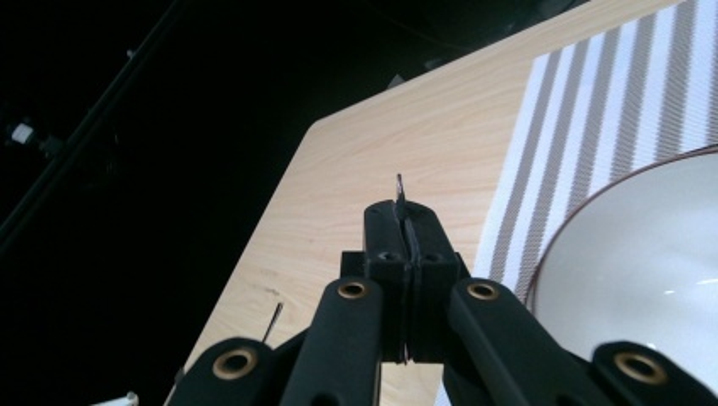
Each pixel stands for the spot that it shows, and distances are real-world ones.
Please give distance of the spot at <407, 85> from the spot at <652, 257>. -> 0.418 m
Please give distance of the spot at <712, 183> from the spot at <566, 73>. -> 0.208 m
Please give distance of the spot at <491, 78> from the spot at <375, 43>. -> 1.265 m
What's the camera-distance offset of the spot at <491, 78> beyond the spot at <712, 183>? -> 0.249 m
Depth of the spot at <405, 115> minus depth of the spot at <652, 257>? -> 0.321 m
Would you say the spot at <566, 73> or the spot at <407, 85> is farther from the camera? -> the spot at <407, 85>
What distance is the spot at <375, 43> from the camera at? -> 1.529 m
